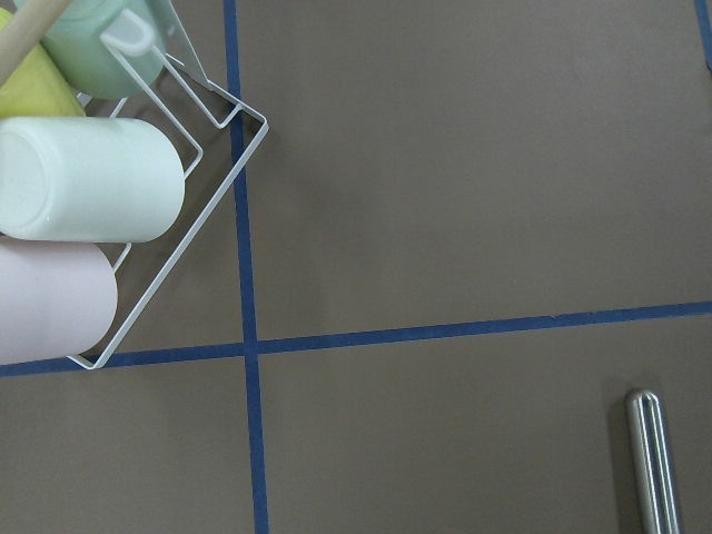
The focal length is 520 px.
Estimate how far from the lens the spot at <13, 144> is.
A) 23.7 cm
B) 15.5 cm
A
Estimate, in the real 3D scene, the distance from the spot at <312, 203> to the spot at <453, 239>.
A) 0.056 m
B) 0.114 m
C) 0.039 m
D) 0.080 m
B
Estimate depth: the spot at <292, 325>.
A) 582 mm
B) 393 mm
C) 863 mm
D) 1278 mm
B
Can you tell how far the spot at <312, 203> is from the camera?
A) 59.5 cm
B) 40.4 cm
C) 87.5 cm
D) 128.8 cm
B
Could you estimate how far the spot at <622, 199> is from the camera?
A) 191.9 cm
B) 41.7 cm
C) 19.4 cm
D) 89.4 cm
B
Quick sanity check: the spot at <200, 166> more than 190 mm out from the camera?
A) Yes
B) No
A
